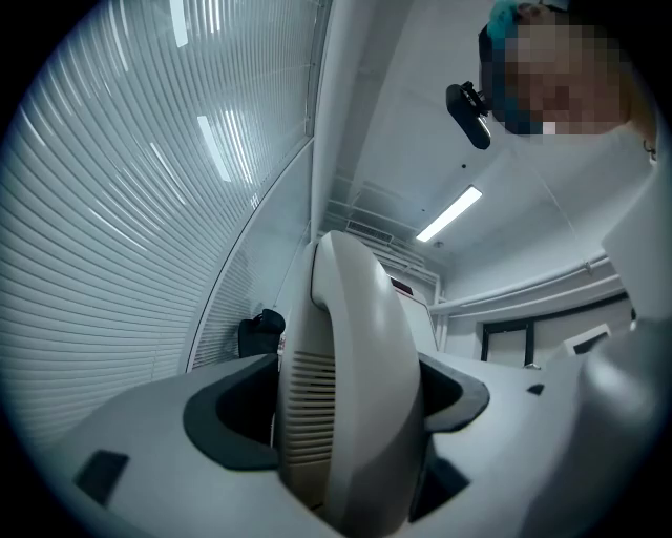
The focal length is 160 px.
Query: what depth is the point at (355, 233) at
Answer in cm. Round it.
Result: 283
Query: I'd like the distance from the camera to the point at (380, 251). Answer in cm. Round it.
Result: 297
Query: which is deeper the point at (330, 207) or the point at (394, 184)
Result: point at (330, 207)
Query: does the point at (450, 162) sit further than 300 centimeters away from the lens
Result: no
